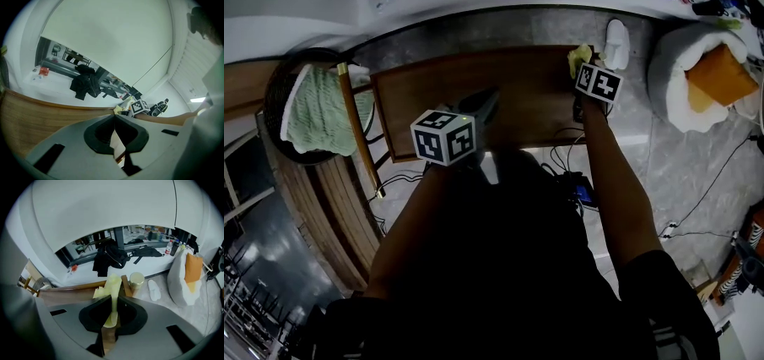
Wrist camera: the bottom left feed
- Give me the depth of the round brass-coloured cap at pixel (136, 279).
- Roughly 3.2 inches
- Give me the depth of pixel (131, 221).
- Roughly 15.3 inches
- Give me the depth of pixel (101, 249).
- Roughly 23.2 inches
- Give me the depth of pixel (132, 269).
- Roughly 20.9 inches
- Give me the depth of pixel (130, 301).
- Roughly 2.9 inches
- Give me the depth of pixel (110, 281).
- Roughly 4.9 inches
